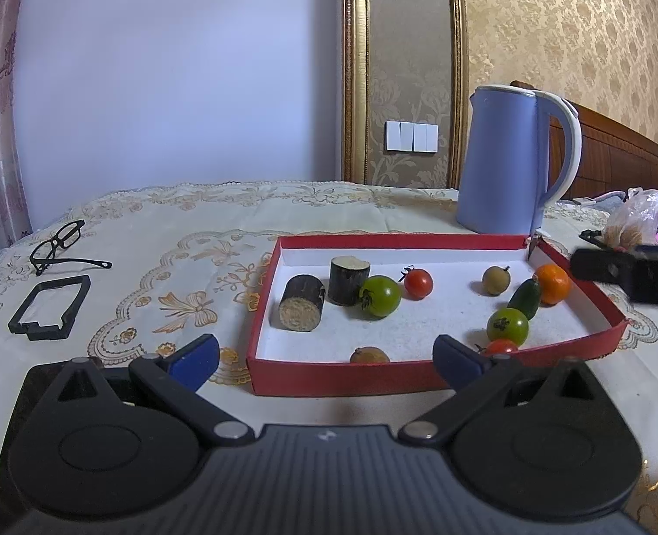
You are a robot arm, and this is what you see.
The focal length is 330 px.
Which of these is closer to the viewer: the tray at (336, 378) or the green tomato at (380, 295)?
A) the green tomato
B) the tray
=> B
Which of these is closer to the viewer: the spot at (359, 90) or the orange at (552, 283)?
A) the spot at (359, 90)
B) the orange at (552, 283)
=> B
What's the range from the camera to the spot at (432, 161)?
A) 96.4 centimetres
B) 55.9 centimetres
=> A
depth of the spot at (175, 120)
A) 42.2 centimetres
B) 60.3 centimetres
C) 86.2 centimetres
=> C
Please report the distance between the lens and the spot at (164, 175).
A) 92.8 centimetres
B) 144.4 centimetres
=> A
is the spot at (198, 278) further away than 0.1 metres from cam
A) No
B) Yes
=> B
